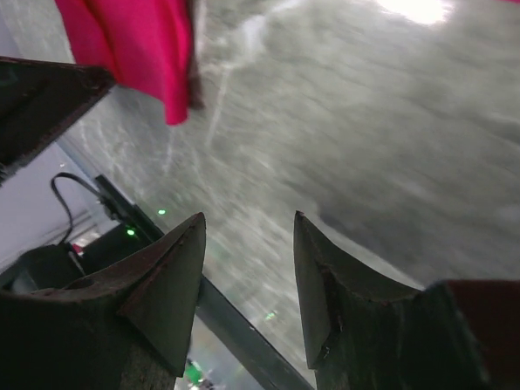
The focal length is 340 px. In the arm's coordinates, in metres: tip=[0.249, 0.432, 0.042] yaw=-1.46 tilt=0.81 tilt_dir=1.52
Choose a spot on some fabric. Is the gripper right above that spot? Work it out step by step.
Fabric: pixel (126, 23)
Where the gripper would land: (286, 193)
Offset right in the picture ≈ -0.112 m
Offset up in the picture ≈ 0.053 m
Picture right, in the arm's axes = (cos(yaw), sin(yaw)) = (cos(-1.46), sin(-1.46)) = (0.111, -0.994)
Picture up, in the arm's axes = (-sin(yaw), cos(yaw)) = (0.994, 0.111)
Move = offset right * picture right + offset up * picture up = -0.112 * (0.111, -0.994) + 0.053 * (0.994, 0.111) = (0.040, 0.117) m
Goal = tip + move = (0.249, 0.432) + (0.040, 0.117) = (0.289, 0.549) m
Distance to move = sqrt(0.040^2 + 0.117^2) = 0.124 m
Lined up (within 0.02 m)? 0.124 >= 0.02, so no
